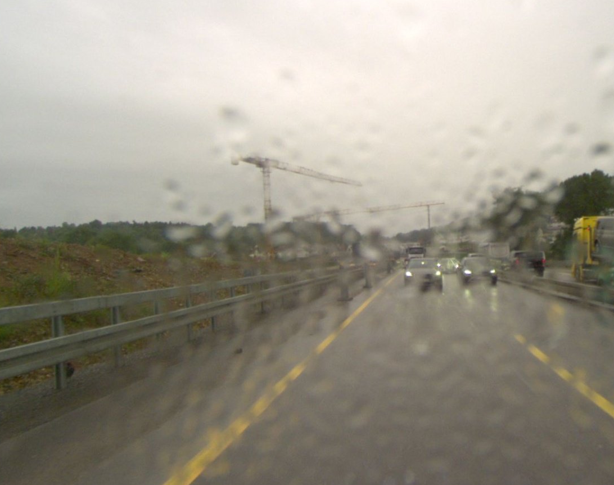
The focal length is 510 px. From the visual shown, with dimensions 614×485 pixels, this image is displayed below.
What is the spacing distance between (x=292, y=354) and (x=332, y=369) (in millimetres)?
1606

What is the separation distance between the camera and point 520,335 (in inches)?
387

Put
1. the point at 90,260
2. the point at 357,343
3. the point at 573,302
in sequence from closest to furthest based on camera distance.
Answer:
the point at 357,343 → the point at 573,302 → the point at 90,260

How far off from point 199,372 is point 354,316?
6913mm

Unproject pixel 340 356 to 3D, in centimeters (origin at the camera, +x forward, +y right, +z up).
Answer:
(887, 67, -198)

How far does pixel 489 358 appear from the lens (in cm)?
788

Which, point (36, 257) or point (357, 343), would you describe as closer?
point (357, 343)

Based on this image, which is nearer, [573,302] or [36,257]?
[573,302]

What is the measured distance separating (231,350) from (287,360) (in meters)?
1.68

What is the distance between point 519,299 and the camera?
57.6 ft

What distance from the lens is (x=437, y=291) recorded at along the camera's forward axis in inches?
896

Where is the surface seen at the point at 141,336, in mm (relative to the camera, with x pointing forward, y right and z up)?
(8707, -2461, -1494)

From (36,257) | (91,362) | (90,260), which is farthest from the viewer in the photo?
(90,260)

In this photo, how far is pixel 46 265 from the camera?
19.1 m

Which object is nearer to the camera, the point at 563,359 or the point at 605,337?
the point at 563,359

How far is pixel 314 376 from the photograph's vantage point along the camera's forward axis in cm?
749

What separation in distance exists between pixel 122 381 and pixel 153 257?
2009cm

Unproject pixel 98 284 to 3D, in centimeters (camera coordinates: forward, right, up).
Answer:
(2001, -703, -153)

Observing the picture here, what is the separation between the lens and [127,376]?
8584mm

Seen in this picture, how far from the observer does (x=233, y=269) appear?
3412 cm

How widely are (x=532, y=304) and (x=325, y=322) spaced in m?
7.01

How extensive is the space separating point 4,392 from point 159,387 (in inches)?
79.4

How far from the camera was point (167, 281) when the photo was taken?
80.1 feet
